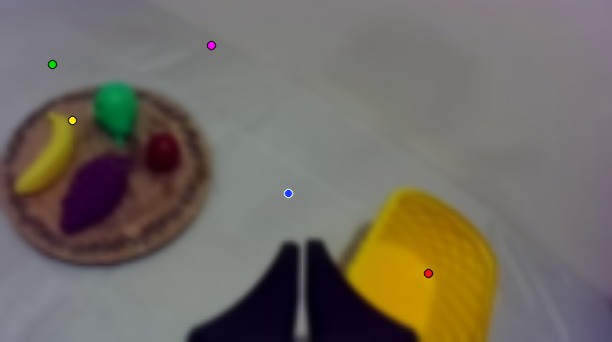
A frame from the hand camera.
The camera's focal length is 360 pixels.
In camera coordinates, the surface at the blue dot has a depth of 50 cm.
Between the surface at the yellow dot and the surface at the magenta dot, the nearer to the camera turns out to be the surface at the yellow dot.
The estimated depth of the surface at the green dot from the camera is 48 cm.
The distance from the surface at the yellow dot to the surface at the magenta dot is 33 cm.
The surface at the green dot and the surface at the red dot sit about 72 cm from each other.
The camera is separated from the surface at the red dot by 49 cm.
